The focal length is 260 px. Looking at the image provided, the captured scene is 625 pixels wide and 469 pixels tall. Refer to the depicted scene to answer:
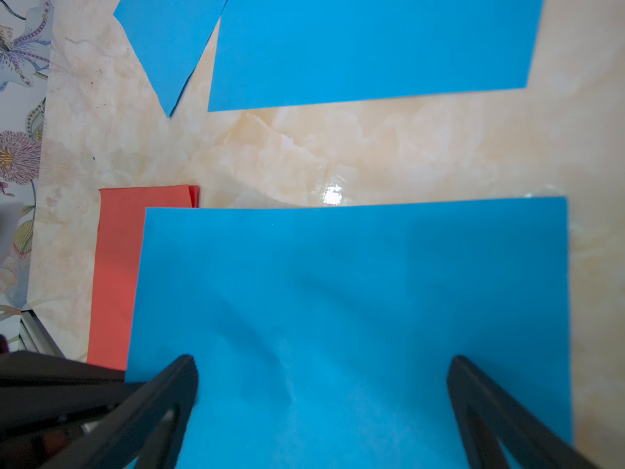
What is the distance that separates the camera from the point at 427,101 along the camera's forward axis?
0.341 feet

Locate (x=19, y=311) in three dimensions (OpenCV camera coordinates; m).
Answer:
(-0.577, 0.141, 0.545)

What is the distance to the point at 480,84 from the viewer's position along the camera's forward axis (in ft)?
0.306

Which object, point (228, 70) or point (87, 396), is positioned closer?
point (87, 396)

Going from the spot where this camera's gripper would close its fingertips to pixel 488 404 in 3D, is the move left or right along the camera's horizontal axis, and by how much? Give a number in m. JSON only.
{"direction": "right", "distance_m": 0.045}

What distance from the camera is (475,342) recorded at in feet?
0.291

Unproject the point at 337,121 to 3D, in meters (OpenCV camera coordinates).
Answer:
(0.013, -0.053, 0.129)

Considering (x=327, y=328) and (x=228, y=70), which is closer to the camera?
(x=327, y=328)

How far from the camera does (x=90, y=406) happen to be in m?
0.109

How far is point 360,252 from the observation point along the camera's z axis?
4.40 inches

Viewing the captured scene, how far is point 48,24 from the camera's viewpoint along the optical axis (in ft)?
1.662

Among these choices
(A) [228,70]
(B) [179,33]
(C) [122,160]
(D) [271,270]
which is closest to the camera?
(D) [271,270]

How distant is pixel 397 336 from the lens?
0.336 ft

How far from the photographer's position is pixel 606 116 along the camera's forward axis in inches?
2.91

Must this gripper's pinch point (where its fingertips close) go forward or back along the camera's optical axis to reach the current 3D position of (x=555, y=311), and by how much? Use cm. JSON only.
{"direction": "back", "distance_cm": 1.8}

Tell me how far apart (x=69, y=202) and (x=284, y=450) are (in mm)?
441

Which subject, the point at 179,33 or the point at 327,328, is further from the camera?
the point at 179,33

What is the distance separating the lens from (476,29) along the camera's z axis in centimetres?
9.4

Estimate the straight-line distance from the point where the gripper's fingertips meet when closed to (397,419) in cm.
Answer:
3.3

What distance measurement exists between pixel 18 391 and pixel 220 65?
193mm

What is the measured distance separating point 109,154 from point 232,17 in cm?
22.1

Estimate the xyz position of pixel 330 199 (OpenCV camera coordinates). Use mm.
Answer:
(9, -17, 130)

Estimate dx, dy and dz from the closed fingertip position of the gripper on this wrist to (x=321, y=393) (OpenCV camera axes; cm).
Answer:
(-0.1, 1.7, 2.0)

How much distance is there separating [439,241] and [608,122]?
2.27 inches

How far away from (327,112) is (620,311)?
0.128 meters

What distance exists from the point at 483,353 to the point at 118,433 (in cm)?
10.7

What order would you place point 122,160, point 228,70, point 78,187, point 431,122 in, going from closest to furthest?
1. point 431,122
2. point 228,70
3. point 122,160
4. point 78,187
